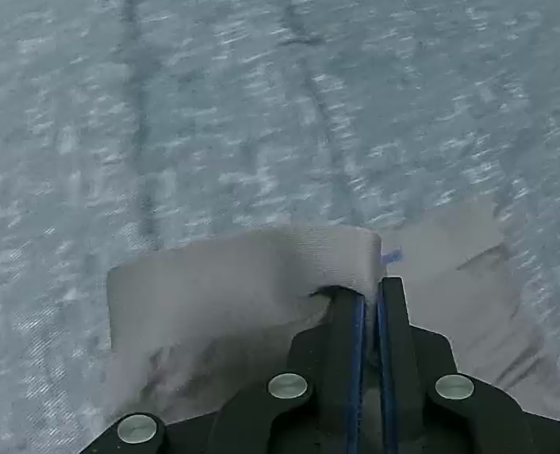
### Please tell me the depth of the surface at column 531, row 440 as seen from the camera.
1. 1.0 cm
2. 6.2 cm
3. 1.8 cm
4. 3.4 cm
2

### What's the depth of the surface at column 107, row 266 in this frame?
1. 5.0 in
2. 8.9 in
2

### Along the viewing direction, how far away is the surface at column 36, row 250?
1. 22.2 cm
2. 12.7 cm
1

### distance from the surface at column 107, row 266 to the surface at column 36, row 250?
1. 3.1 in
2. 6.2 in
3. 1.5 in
3

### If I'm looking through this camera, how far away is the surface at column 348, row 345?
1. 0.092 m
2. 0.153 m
1

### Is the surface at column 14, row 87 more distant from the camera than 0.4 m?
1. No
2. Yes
1

